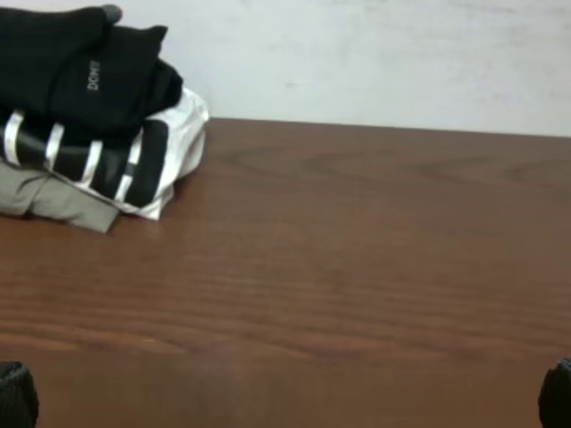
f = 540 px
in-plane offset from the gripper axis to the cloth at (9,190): Left by 20.9 cm, down by 9.9 cm
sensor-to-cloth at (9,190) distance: 39.8 cm
